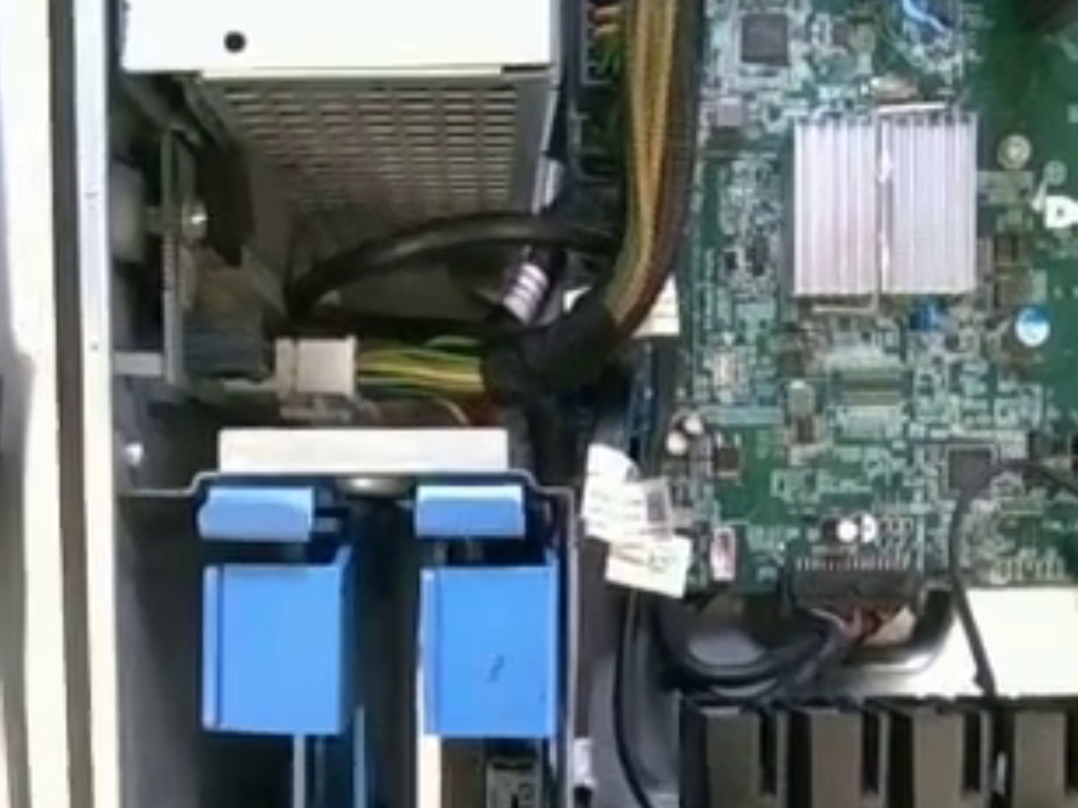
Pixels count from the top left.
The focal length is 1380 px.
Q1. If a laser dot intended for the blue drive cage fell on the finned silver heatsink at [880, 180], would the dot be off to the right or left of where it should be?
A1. right

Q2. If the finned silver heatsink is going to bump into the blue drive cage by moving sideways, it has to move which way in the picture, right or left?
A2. left

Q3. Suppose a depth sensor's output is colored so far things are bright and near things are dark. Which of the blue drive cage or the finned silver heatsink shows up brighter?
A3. the finned silver heatsink

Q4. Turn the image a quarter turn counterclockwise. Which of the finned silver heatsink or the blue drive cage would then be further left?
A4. the finned silver heatsink

